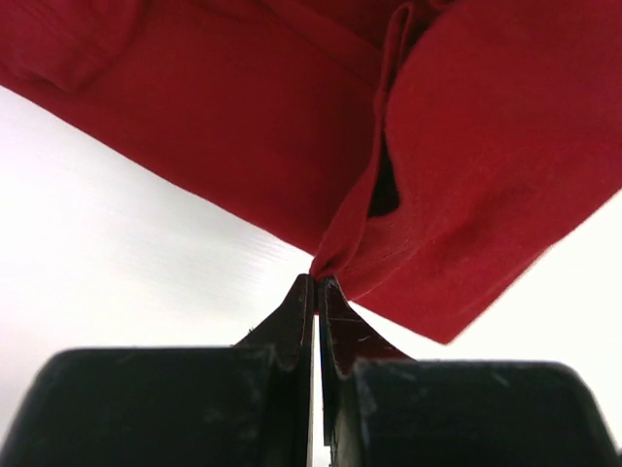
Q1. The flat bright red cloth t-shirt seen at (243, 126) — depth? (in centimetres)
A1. 18.4cm

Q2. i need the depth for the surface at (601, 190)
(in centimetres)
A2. 18.0cm

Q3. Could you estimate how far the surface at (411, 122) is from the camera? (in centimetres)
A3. 15.5cm

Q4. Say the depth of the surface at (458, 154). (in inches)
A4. 6.5in

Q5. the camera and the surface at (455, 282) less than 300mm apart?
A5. Yes

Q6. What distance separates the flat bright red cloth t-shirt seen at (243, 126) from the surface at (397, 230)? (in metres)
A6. 0.088m

